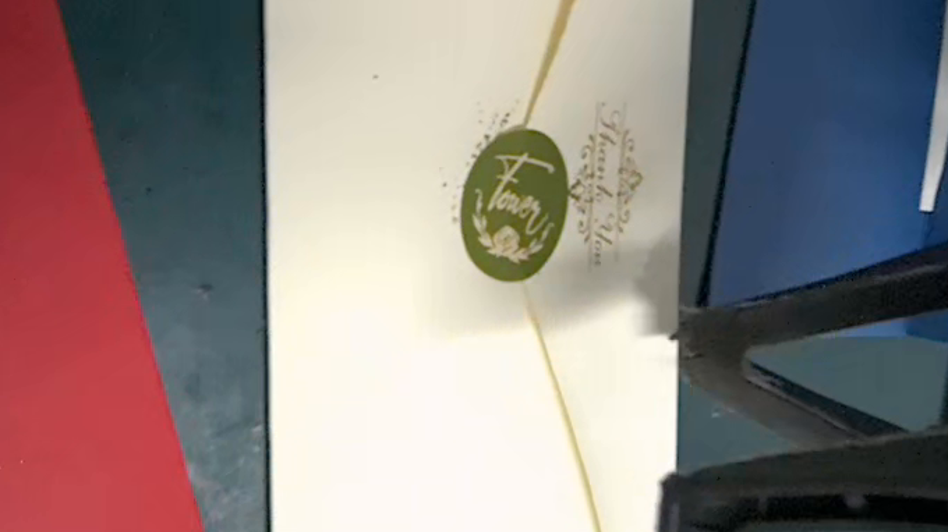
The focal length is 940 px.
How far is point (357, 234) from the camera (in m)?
0.173
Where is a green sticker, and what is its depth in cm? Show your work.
Pixel: (516, 205)
Endpoints: (499, 281), (529, 128)
Span in the image = sqrt((529 - 499)**2 + (281 - 128)**2) = 156 px
Real span ~ 3.1 cm
Distance from the camera = focal length * real span / span in the image = 940 * 3.1 / 156 = 18.7 cm
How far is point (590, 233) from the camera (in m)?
0.212
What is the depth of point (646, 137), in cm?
21.9
